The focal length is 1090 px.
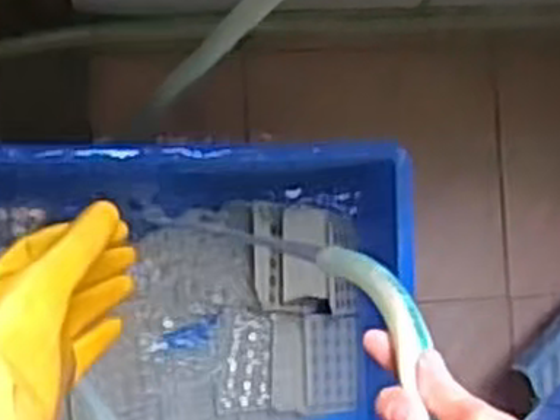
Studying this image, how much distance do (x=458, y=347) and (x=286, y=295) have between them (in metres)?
0.287

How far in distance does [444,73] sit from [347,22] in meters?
0.134

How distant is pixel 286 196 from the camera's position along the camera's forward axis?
1.212m

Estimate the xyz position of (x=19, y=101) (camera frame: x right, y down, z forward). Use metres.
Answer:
(-0.292, -0.121, 1.225)

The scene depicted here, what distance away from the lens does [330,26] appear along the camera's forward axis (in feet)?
4.201

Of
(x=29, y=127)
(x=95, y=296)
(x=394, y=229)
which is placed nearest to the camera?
(x=95, y=296)

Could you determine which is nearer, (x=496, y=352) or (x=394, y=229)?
(x=394, y=229)

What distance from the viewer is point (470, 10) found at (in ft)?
4.256

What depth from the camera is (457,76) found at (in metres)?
1.320

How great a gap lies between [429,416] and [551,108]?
860 mm

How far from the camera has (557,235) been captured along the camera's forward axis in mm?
1340

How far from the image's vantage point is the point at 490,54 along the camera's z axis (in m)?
1.315

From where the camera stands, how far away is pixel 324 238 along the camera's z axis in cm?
116.4

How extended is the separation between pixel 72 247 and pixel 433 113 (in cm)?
84.7

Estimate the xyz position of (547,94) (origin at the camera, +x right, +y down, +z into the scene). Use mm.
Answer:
(327, -141, 1334)

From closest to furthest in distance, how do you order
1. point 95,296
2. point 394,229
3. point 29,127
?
point 95,296
point 394,229
point 29,127

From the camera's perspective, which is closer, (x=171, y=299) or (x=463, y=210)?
(x=171, y=299)

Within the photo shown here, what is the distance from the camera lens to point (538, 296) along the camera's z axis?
1308 millimetres

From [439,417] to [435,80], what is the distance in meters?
0.826

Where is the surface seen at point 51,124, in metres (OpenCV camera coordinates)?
(-0.261, -0.097, 1.247)

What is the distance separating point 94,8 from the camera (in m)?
1.146

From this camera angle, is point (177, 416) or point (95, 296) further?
point (177, 416)

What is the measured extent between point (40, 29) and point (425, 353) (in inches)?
29.77
